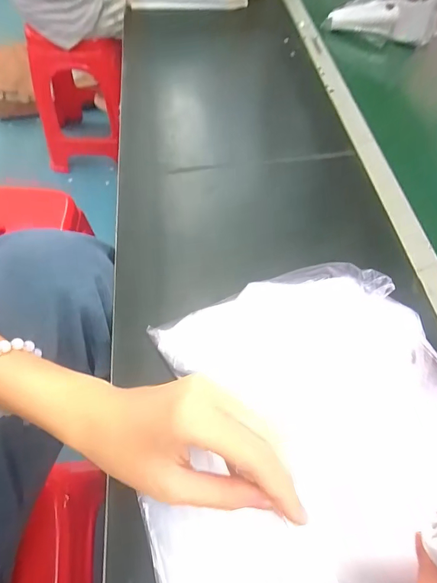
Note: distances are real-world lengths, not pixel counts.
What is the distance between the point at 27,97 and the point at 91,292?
1.553 m

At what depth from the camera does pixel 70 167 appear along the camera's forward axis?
1.401 metres

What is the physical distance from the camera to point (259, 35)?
670mm

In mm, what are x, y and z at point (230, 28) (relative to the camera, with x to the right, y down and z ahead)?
(21, -494, 695)

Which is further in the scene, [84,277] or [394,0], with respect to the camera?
[394,0]

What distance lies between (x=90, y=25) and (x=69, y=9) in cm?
7.4

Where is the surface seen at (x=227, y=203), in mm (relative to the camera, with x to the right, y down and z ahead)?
(12, -119, 484)

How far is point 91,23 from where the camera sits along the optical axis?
3.474 feet

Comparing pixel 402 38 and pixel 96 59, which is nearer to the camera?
pixel 402 38

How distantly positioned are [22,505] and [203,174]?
0.440 meters

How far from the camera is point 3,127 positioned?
63.11 inches

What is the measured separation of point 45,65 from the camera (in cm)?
108.7

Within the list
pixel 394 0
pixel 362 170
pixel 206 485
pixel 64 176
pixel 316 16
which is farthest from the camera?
pixel 64 176

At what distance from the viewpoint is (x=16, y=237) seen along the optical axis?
0.994 feet

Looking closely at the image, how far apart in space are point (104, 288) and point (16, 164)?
183.8cm

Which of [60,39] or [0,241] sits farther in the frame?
[60,39]

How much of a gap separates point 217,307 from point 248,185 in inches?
8.34

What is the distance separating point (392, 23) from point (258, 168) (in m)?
0.418

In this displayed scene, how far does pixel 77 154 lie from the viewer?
1.377m

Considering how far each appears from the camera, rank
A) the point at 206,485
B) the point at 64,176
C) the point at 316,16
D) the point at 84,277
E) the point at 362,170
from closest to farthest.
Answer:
the point at 206,485 → the point at 84,277 → the point at 362,170 → the point at 316,16 → the point at 64,176

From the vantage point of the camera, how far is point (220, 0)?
0.670 metres

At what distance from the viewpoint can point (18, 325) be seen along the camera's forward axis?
0.282m

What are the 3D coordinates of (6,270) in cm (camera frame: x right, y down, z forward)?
(-18.3, -1.8, 29.4)
